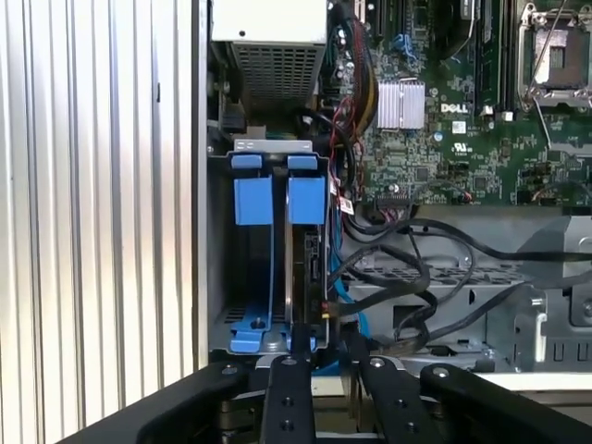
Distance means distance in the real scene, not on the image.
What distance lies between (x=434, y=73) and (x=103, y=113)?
1.037ft

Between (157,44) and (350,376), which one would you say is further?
(157,44)

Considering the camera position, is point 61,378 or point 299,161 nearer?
point 299,161

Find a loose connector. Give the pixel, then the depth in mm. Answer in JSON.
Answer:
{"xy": [326, 310], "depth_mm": 213}

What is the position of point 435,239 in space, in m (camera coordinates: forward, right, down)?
(0.366, 0.140, 0.012)

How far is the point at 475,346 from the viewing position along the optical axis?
0.27m

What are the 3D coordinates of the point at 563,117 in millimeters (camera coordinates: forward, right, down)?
(357, 264, -108)

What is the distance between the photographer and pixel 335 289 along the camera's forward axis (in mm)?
253

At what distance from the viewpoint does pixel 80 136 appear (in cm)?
34.2

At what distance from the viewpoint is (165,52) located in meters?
0.35

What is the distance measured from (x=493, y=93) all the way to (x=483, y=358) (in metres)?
0.23

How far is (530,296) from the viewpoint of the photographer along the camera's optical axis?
225 millimetres

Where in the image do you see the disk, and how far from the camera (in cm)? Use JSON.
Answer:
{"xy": [310, 267], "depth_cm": 21.8}

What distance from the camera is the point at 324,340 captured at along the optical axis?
0.22 m

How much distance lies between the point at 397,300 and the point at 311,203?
11.5 cm

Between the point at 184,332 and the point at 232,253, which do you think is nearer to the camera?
the point at 232,253

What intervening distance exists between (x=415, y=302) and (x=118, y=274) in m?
0.27

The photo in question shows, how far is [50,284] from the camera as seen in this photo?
343 millimetres

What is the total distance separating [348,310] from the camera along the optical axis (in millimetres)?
210
